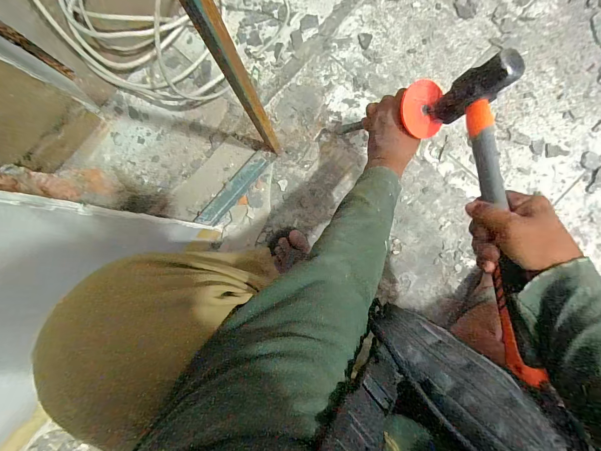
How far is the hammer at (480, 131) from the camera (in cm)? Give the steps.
Edge pixels: (503, 49), (527, 385)
Real size parallel to the image plane ≈ 38.5 cm
Size in pixels = √((527 - 503)² + (385 - 49)²) = 337 px
Focal length ≈ 300 px
Distance from the camera = focal length · real size / size in pixels = 300 · 38.5 / 337 = 34.3 cm
